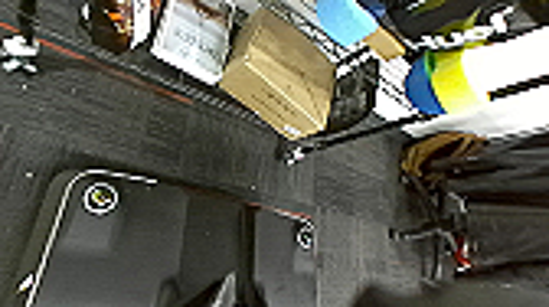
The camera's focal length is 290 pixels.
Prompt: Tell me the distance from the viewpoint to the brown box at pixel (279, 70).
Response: 32 inches.

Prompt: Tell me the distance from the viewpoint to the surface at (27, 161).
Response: 27 inches.

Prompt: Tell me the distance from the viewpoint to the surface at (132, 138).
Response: 34 inches.

